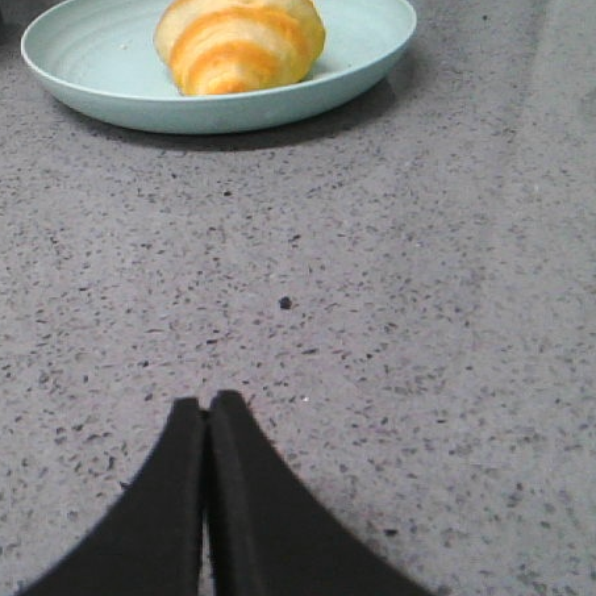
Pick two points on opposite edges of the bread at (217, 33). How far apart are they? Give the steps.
Real size ≈ 8.2 cm
Edge pixels: (154, 42), (321, 20)
Size in pixels = sqrt((321 - 154)^2 + (42 - 20)^2) = 168 px
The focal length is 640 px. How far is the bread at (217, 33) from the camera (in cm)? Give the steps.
Distance = focal length * real size / size in pixels = 640 * 8.2 / 168 = 31.2 cm
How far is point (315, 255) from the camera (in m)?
0.218
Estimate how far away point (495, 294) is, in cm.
19.7
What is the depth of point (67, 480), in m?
0.155
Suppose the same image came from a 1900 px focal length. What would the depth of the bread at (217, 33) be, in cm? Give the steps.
Distance = focal length * real size / size in pixels = 1900 * 8.2 / 168 = 92.7 cm
